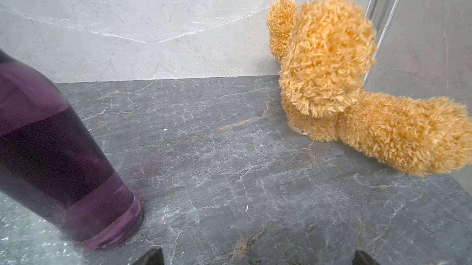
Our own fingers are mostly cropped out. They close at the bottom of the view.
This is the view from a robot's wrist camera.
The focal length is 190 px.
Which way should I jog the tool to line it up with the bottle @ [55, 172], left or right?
I'd say left.
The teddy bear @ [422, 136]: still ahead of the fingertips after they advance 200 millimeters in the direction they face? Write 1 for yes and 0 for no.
0
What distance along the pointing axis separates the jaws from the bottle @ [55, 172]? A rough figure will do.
3 centimeters ahead.
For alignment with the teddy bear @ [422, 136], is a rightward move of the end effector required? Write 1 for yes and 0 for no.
1
